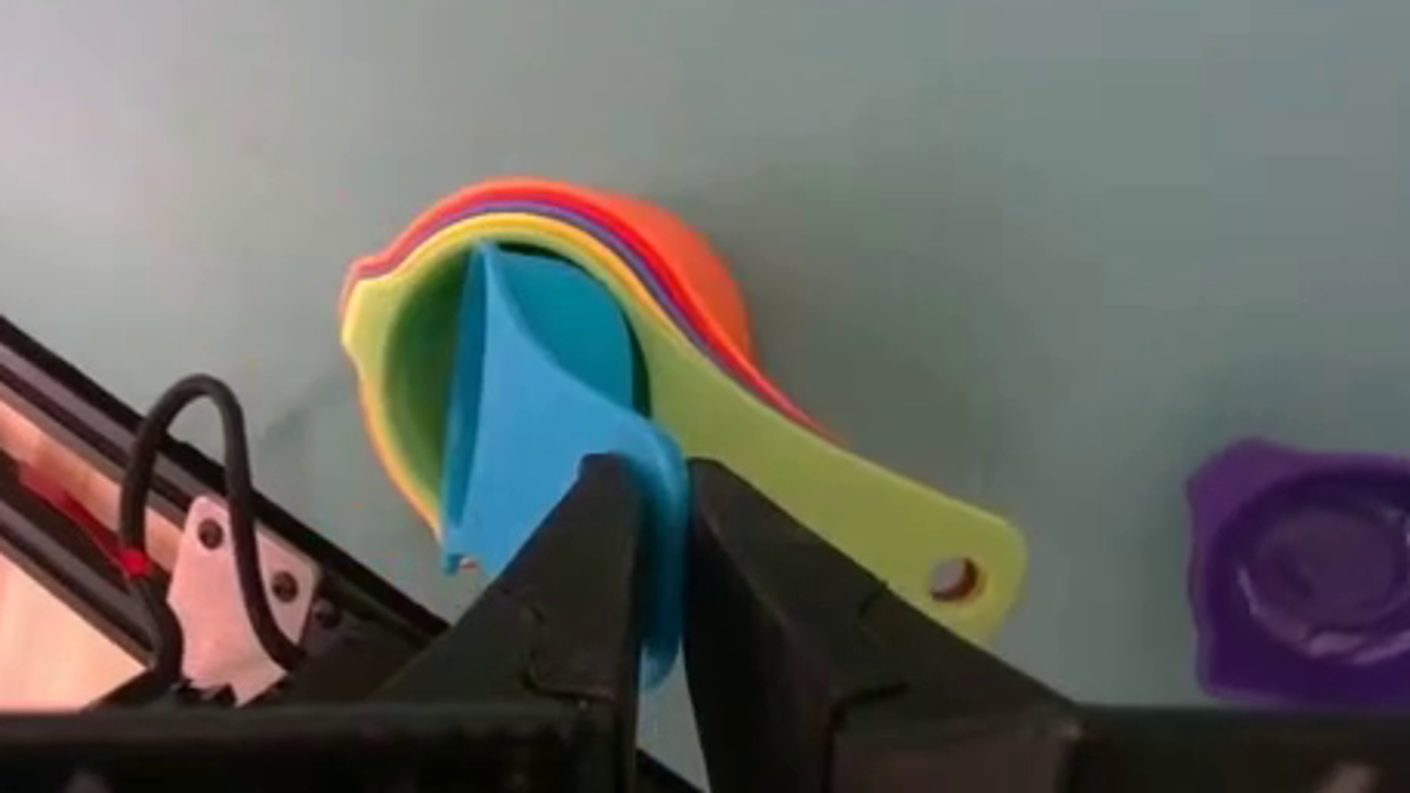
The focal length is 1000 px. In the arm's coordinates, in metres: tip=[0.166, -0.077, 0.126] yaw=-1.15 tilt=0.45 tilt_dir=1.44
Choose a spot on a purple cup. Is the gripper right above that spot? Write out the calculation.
Purple cup: at (1365, 563)
Where the gripper would land: (726, 443)
Error right in the image ≈ 0.100 m
Error up in the image ≈ -0.035 m
Image right, in the arm's axes = (cos(yaw), sin(yaw)) = (cos(-1.15), sin(-1.15)) = (0.408, -0.913)
Image up, in the arm's axes = (-sin(yaw), cos(yaw)) = (0.913, 0.408)
Move = error right × image right + error up × image up = 0.100 × (0.408, -0.913) + (-0.035) × (0.913, 0.408) = (0.009, -0.106) m
Goal = tip + move = (0.166, -0.077) + (0.009, -0.106) = (0.175, -0.183) m
Distance to move = √(0.009² + (-0.106)²) = 0.106 m
Lined up (within 0.02 m)? 0.106 ≥ 0.02, so no
